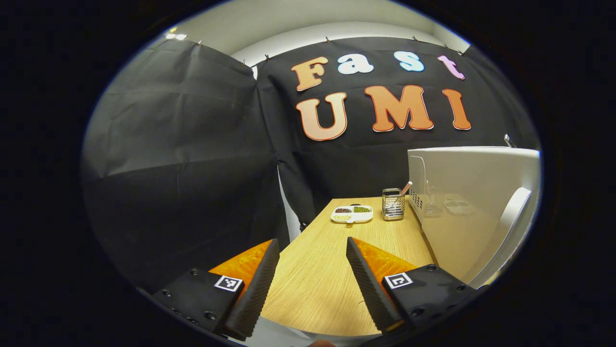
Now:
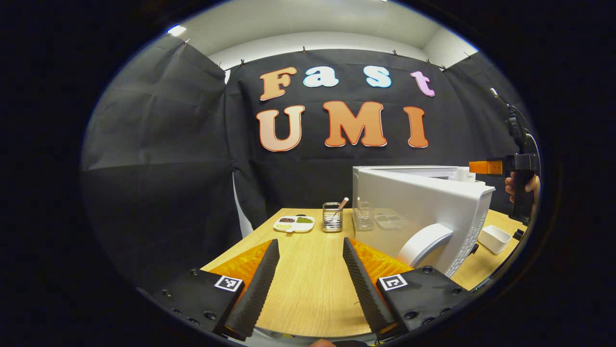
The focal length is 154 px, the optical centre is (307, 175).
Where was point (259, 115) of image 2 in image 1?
[299, 106]
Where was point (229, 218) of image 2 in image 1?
[276, 213]
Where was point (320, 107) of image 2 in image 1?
[361, 93]
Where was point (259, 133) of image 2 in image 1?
[302, 123]
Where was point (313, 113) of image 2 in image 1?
[355, 99]
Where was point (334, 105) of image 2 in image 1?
[375, 90]
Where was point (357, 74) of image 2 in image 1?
[389, 59]
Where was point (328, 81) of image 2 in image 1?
[363, 68]
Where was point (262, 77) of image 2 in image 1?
[293, 69]
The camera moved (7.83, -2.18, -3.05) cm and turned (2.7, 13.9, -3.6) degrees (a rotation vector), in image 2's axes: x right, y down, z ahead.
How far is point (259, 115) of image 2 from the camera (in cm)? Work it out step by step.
Same point in image 1: (299, 106)
Lens distortion: too large to triangulate
Depth by eye ≈ 89.3 cm
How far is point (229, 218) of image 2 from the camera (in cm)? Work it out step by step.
Same point in image 1: (276, 213)
Lens distortion: too large to triangulate
Depth by eye ≈ 89.7 cm
